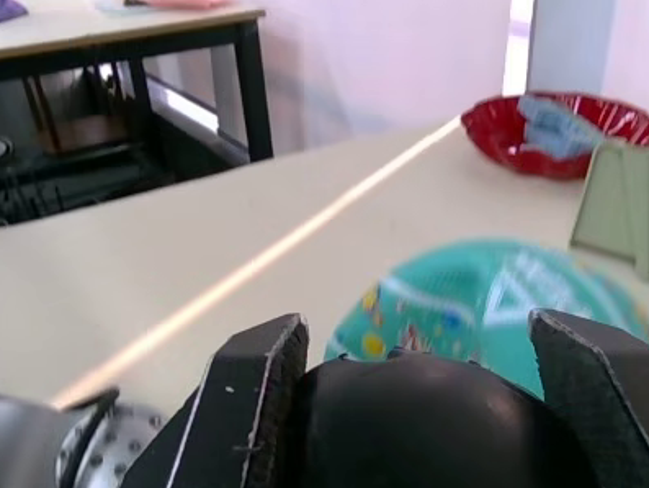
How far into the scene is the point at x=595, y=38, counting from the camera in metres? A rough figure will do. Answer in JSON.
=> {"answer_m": 0.90}
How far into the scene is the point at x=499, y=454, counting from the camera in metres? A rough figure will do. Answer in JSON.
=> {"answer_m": 0.07}
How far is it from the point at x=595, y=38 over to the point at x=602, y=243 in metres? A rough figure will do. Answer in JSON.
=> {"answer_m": 0.47}
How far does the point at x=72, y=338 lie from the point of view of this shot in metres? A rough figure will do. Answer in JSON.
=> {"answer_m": 0.53}
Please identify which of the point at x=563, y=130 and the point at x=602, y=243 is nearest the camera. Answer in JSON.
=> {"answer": "point at x=602, y=243"}
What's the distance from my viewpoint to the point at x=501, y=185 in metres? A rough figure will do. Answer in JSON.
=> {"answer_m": 0.72}
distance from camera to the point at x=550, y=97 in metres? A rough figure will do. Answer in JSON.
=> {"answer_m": 0.84}
